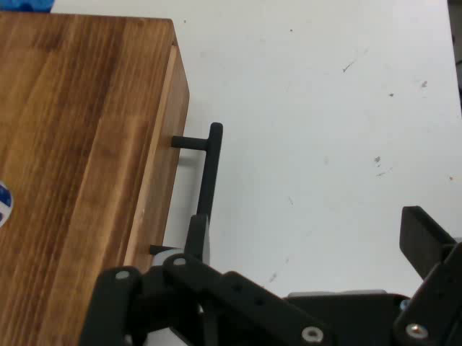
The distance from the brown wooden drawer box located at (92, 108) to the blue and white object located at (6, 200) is 4 inches.
